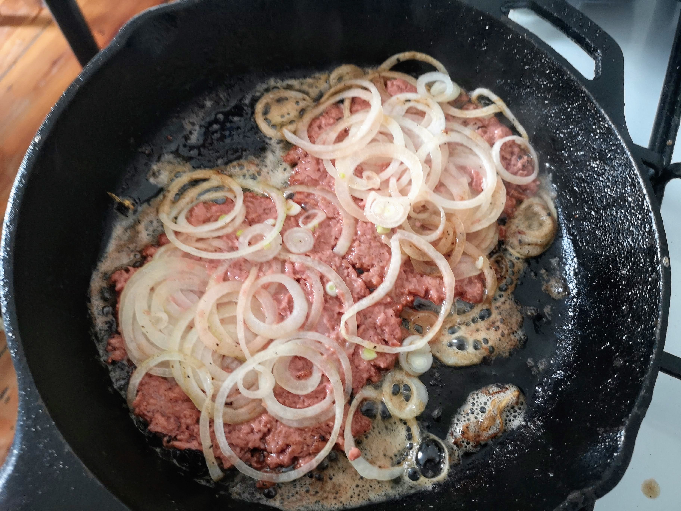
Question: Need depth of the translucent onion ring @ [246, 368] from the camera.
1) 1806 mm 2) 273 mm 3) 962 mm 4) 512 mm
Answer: 2

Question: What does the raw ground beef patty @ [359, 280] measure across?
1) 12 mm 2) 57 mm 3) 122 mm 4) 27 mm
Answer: 3

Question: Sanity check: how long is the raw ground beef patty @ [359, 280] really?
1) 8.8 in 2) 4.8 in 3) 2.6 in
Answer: 1

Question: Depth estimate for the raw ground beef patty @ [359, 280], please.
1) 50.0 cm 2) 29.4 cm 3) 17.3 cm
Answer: 2

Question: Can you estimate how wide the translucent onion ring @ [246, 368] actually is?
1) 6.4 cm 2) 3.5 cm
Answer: 1

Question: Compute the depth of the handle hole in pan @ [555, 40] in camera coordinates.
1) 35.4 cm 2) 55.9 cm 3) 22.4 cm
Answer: 1

